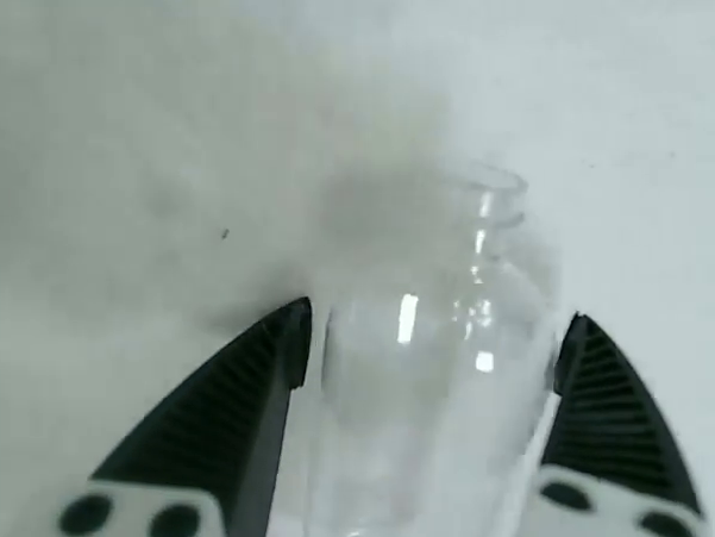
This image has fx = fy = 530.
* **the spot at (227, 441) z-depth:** 9.3 centimeters
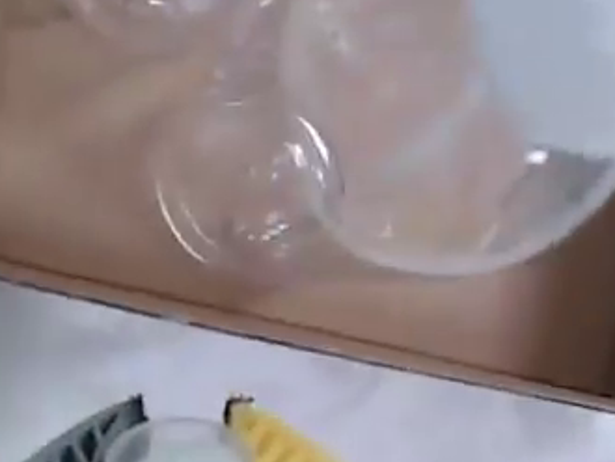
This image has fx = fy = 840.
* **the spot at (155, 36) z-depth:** 17.6 centimeters
